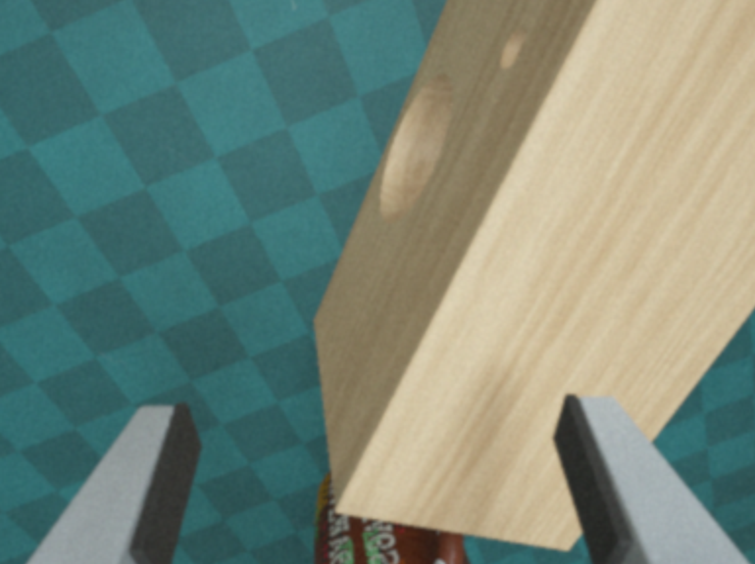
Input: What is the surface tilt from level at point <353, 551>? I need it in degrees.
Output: 88°.
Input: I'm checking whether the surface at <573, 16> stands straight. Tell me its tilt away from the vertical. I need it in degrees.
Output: 0°.
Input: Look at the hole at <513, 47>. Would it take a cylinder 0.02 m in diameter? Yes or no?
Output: No.
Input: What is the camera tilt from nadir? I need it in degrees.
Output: 30°.
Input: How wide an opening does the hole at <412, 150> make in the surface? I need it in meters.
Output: 0.05 m.
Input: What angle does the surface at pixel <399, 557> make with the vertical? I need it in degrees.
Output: 1°.
